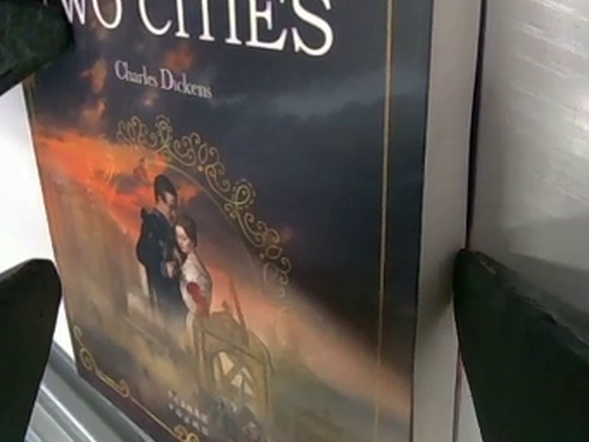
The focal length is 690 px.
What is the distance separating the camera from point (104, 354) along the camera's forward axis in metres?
0.229

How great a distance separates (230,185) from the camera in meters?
0.153

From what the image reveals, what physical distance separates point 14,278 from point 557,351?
94 mm

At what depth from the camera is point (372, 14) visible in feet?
0.381

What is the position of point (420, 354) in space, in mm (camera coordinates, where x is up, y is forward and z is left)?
(-26, 135, -25)

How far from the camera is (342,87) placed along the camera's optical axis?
0.125 m

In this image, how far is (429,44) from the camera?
0.111 metres

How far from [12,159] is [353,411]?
0.594ft

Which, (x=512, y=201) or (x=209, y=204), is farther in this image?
(x=209, y=204)

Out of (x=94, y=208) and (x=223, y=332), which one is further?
(x=94, y=208)

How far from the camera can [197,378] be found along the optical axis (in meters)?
0.193

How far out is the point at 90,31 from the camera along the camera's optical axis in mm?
174

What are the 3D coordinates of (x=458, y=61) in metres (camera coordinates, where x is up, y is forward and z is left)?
(0.028, 0.118, -0.029)

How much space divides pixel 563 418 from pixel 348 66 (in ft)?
0.221

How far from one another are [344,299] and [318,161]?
29 millimetres

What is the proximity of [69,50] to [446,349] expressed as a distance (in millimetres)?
125

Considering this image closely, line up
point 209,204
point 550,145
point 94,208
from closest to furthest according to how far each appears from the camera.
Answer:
1. point 550,145
2. point 209,204
3. point 94,208

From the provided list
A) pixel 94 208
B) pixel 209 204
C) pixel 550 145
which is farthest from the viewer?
pixel 94 208

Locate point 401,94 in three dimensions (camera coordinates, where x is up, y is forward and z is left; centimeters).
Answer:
(2.2, 11.7, -1.8)

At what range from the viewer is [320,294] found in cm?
14.5

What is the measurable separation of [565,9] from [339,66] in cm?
3.9

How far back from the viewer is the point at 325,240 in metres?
0.139

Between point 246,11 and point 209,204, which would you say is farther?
point 209,204
